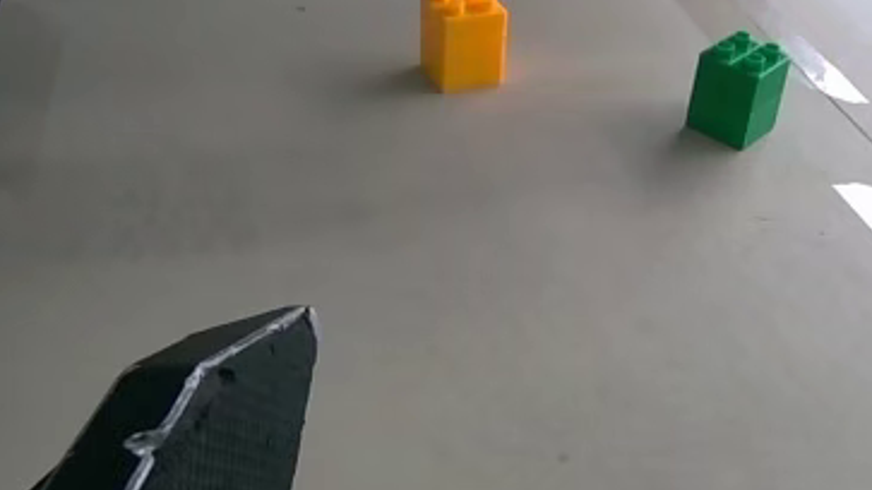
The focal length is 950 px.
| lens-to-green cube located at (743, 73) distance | 40.9 cm |
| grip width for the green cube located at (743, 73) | 3.9 cm |
